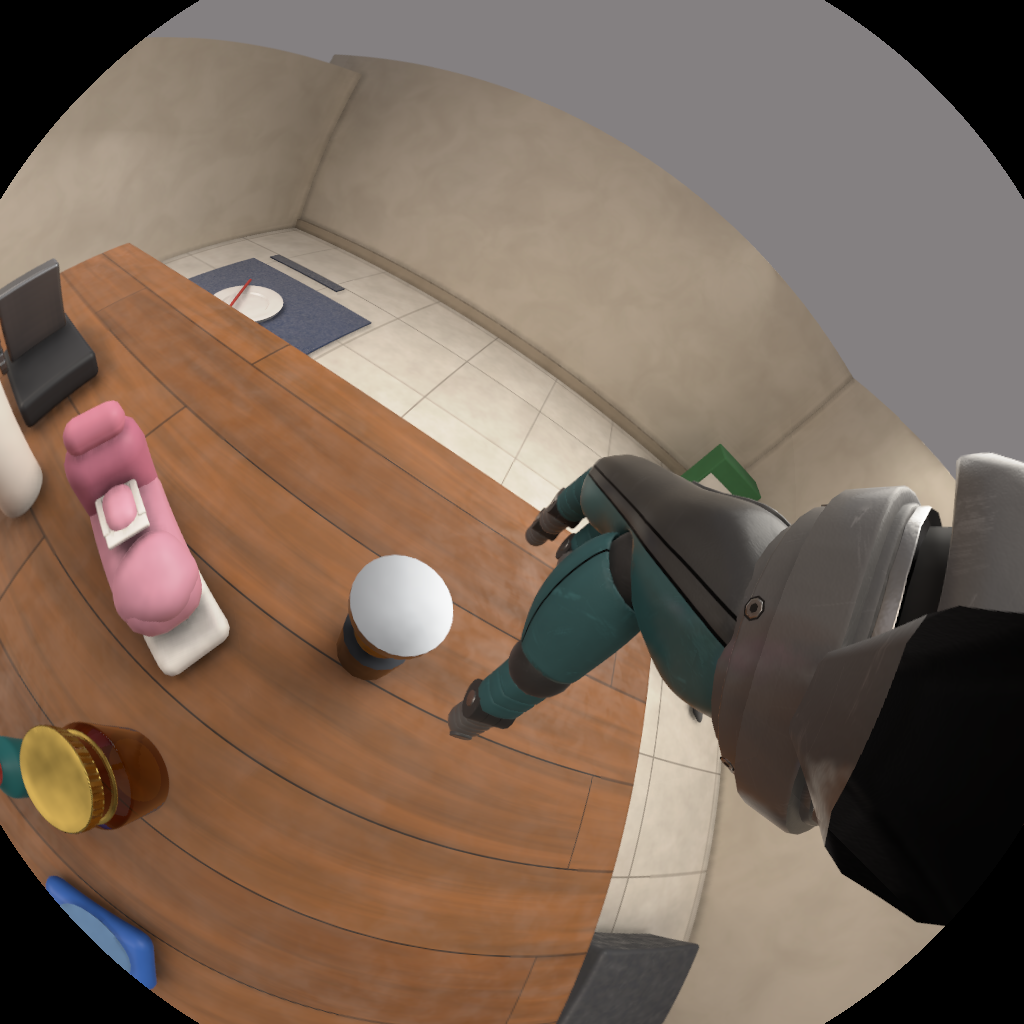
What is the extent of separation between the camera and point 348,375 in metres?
1.647

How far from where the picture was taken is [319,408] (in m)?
0.487

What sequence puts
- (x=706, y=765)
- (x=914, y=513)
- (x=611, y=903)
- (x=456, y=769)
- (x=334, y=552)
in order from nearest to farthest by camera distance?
(x=914, y=513) < (x=456, y=769) < (x=334, y=552) < (x=611, y=903) < (x=706, y=765)

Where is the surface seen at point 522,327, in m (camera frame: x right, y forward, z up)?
(0.085, 2.675, 1.497)

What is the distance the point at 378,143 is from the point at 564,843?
3.929 meters

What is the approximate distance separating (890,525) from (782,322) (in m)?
3.119

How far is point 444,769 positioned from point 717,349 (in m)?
3.004

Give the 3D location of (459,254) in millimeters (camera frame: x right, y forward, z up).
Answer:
(-420, 2364, 2059)

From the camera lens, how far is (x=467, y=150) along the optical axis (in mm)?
1730

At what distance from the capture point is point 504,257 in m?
2.309

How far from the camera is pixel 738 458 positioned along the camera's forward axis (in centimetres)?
281.1

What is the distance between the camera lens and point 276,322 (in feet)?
5.083

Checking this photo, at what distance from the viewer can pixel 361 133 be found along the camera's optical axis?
5.412ft

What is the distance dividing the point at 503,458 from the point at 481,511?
4.561ft

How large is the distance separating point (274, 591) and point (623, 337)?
2833mm

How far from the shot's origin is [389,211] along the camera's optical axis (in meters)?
2.180

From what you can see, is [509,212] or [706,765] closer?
[706,765]

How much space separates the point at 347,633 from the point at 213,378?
0.464 m

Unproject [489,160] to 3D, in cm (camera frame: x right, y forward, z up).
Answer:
(-16.6, 177.0, 259.9)

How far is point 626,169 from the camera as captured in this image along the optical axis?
5.262 ft

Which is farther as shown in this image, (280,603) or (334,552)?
(334,552)

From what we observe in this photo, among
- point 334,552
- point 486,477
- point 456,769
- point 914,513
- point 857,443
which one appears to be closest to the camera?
point 914,513

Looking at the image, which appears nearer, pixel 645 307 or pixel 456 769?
pixel 456 769
